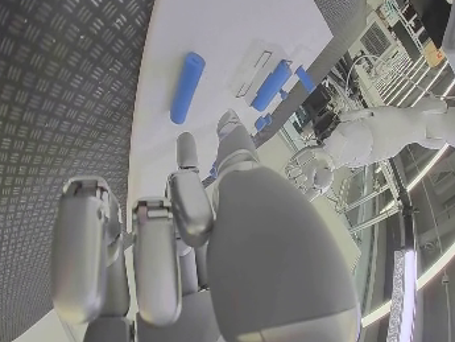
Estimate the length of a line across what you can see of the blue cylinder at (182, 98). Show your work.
Physical size: about 5.2 cm
Opposite edges: (175, 123), (196, 54)
Size in the image = sqrt((196 - 175)^2 + (123 - 54)^2) = 72 px
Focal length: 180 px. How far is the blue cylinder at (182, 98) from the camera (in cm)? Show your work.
Distance from the camera = focal length * physical size / size in the image = 180 * 5.2 / 72 = 13.0 cm
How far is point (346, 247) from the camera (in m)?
1.128
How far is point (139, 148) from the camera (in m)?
0.157
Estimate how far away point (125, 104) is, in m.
0.113
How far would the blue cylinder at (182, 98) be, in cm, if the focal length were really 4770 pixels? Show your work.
Distance from the camera = focal length * physical size / size in the image = 4770 * 5.2 / 72 = 344.5 cm
